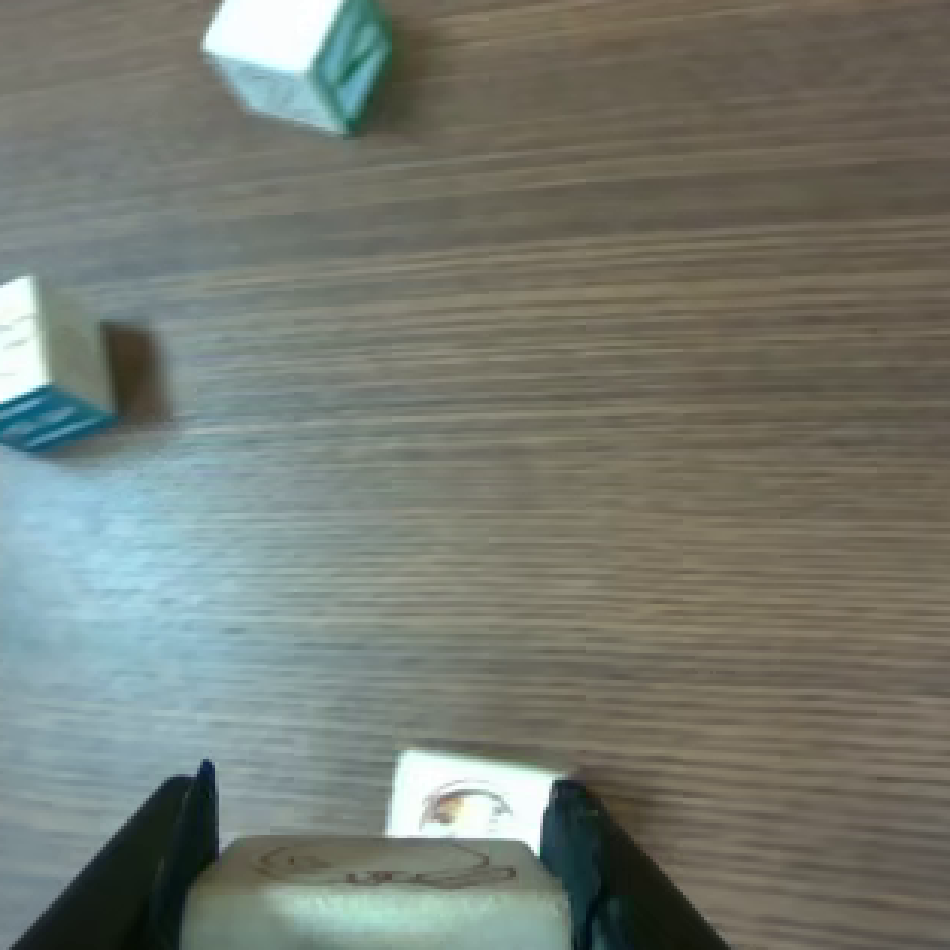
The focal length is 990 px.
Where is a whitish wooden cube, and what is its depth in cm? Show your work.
Pixel: (341, 927)
Edges: (183, 927), (569, 927)
Span in pixels = 569 - 183 = 386 px
Actual span ≈ 3.0 cm
Depth = focal length * actual span / span in pixels = 990 * 3.0 / 386 = 7.7 cm
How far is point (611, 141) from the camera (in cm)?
23.6
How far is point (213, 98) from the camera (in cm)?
27.3
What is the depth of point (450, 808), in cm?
18.2
